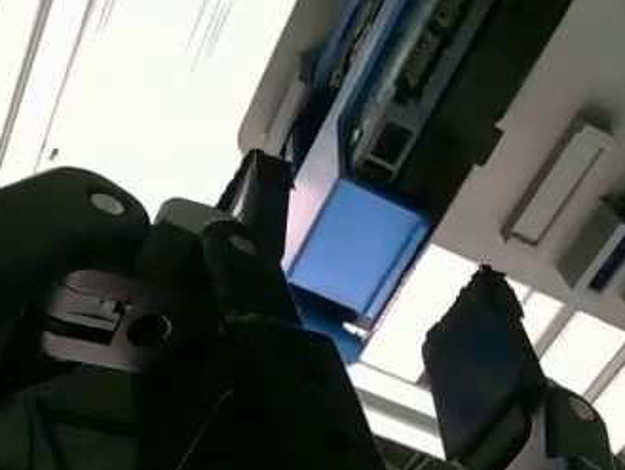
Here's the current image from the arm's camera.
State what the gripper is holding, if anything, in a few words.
Nothing that can be seen
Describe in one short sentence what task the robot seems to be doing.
The task isn't clear, but the open gripper seems to be near a blue box-shaped object.
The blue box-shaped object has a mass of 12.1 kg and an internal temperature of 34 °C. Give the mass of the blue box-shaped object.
12.1 kg
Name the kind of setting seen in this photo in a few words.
A bright indoor room
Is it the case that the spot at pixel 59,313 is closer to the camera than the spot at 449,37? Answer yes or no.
Yes
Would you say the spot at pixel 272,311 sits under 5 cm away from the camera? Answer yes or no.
No
